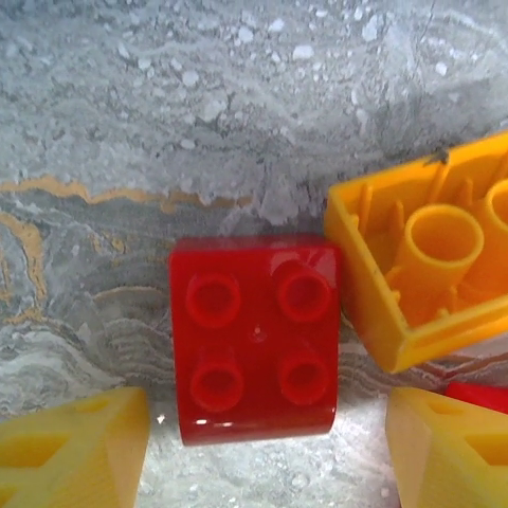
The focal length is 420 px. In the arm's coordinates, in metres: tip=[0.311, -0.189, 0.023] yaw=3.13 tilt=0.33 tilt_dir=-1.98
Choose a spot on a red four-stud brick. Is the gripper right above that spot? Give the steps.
Red four-stud brick: pixel (256, 355)
Going straight down, the gripper lands at: (267, 410)
Offset right in the picture ≈ -0.003 m
Offset up in the picture ≈ 0.019 m
Picture right, in the arm's axes = (cos(yaw), sin(yaw)) = (cos(3.13), sin(3.13)) = (-1.000, 0.012)
Picture up, in the arm's axes = (-sin(yaw), cos(yaw)) = (-0.012, -1.000)
Move = offset right * picture right + offset up * picture up = -0.003 * (-1.000, 0.012) + 0.019 * (-0.012, -1.000) = (0.003, -0.019) m
Target = tip + move = (0.311, -0.189) + (0.003, -0.019) = (0.314, -0.208) m
Length of the move = sqrt(0.003^2 + (-0.019)^2) = 0.019 m
Lined up (within 0.02 m)? 0.019 < 0.02, so yes
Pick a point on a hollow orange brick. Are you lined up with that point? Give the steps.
Hollow orange brick: pixel (463, 255)
Going straight down, the gripper lands at: (267, 410)
Offset right in the picture ≈ 0.033 m
Offset up in the picture ≈ 0.037 m
Picture right, in the arm's axes = (cos(yaw), sin(yaw)) = (cos(3.13), sin(3.13)) = (-1.000, 0.012)
Picture up, in the arm's axes = (-sin(yaw), cos(yaw)) = (-0.012, -1.000)
Move = offset right * picture right + offset up * picture up = 0.033 * (-1.000, 0.012) + 0.037 * (-0.012, -1.000) = (-0.033, -0.037) m
Target = tip + move = (0.311, -0.189) + (-0.033, -0.037) = (0.278, -0.226) m
Length of the move = sqrt((-0.033)^2 + (-0.037)^2) = 0.050 m
Lined up (within 0.02 m)? 0.050 >= 0.02, so no
